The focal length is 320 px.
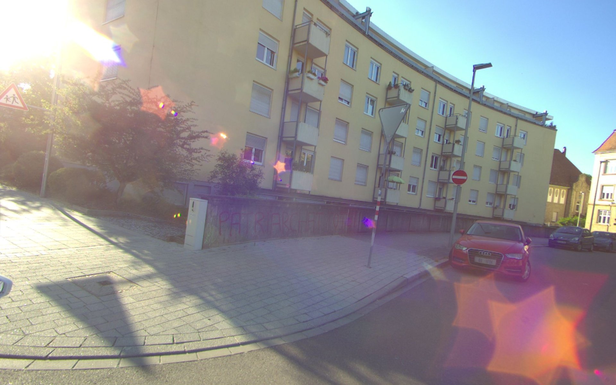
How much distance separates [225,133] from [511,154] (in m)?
37.7

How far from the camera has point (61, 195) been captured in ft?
36.9

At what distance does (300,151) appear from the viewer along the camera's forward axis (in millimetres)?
21091

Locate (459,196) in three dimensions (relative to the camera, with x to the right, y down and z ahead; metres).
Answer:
(17.10, -0.50, 35.94)

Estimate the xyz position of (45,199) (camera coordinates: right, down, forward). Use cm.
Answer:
(-890, -7, 1066)

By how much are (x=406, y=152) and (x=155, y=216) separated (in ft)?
78.9

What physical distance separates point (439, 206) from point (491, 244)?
26229 mm

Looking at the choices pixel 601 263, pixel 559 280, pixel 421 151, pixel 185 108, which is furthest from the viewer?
pixel 421 151

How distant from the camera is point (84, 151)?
10908 millimetres

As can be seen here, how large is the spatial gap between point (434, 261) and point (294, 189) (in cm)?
1100

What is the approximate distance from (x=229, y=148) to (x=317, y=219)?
8688 mm

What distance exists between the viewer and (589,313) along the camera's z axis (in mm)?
5825

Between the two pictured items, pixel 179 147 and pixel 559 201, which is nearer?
pixel 179 147

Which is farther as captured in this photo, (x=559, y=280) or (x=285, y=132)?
(x=285, y=132)

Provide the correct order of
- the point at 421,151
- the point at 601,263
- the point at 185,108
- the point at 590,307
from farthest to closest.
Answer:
the point at 421,151, the point at 601,263, the point at 185,108, the point at 590,307

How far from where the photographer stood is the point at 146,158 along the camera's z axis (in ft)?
41.4

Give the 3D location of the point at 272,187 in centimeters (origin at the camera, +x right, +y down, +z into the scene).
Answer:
(-225, -81, 1938)

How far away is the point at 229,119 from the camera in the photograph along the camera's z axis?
53.8ft

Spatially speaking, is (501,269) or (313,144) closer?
(501,269)

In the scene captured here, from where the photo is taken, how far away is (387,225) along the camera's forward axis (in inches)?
563

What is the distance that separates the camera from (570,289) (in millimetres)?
7919

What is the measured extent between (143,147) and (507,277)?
11.4 metres

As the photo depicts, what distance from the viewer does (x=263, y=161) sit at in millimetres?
18740
